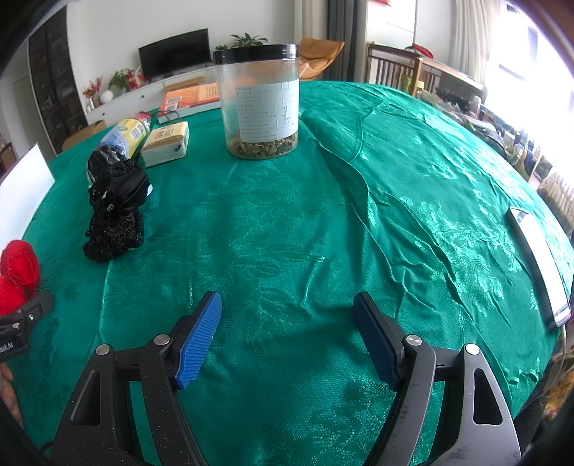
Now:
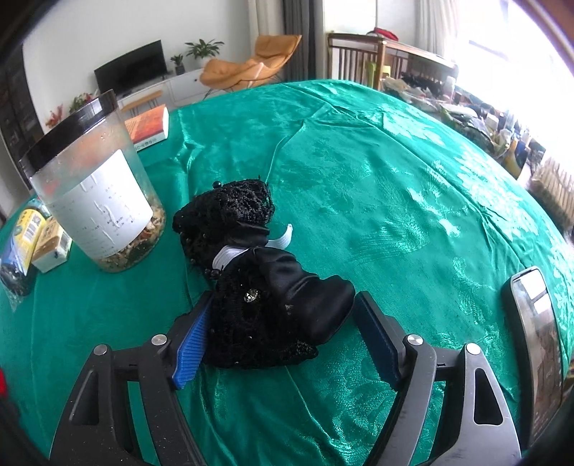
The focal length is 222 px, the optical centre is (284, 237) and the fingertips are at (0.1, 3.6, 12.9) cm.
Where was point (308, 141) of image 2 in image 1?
[379, 120]
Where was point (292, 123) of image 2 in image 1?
[364, 108]
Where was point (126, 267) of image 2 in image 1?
[271, 156]
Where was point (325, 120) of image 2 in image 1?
[386, 111]
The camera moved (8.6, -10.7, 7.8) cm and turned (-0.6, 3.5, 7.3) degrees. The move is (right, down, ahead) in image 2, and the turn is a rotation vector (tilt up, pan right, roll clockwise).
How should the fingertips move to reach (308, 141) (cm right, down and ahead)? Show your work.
Same point in image 1: (379, 120)
Lens distortion: too large to triangulate
Depth by eye: about 23.4 cm
Right of the camera: about 2.7 cm
Down from the camera: about -10.8 cm
From the fingertips = (right, down, depth) - fingertips = (2.7, -10.8, 23.4) - (0.1, 3.6, 12.9) = (2.6, -14.4, 10.5) cm
Between the fingers? no
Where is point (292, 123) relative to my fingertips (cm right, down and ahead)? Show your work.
Same point in image 1: (364, 108)
Lens distortion: too large to triangulate
Depth by eye: about 27.0 cm
Right of the camera: about 1.1 cm
Down from the camera: about -15.2 cm
From the fingertips = (right, down, depth) - fingertips = (1.1, -15.2, 27.0) - (0.1, 3.6, 12.9) = (1.0, -18.8, 14.1) cm
Between the fingers? no
